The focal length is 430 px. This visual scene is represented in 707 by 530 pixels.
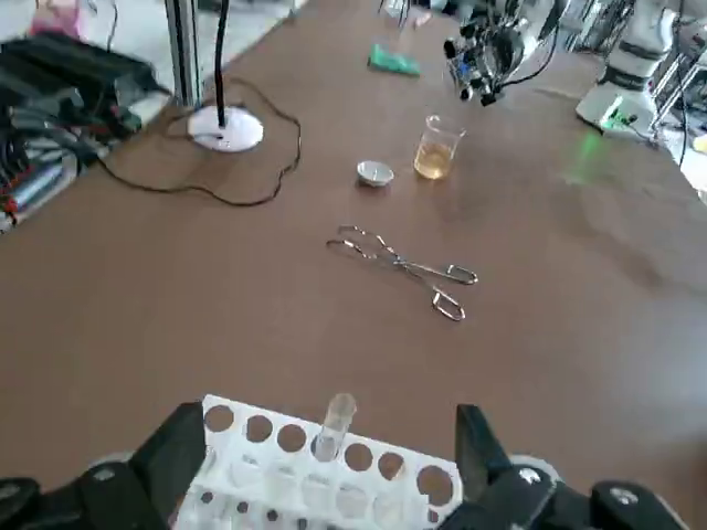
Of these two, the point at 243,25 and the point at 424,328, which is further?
the point at 243,25

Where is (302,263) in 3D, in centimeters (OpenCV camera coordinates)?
(-7.6, -1.1, 61.6)

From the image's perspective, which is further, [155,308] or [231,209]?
[231,209]

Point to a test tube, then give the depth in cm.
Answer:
[334, 420], 30.8 cm

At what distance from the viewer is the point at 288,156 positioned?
0.801 meters

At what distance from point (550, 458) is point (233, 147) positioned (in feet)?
2.258

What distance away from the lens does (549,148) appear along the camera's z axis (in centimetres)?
104.4

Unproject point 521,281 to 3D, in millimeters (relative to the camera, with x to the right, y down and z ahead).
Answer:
(266, 16, 683)

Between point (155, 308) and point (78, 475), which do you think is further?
point (155, 308)

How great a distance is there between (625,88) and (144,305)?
1.271 m

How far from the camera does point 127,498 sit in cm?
8.4

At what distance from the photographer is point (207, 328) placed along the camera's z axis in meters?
0.512

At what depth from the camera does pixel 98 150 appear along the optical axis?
0.705m

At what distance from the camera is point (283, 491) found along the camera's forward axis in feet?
1.039

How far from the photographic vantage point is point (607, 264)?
2.485 feet

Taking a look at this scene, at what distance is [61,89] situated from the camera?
2.399 feet

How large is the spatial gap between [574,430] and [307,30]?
50.73 inches

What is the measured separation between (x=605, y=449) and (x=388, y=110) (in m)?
0.815
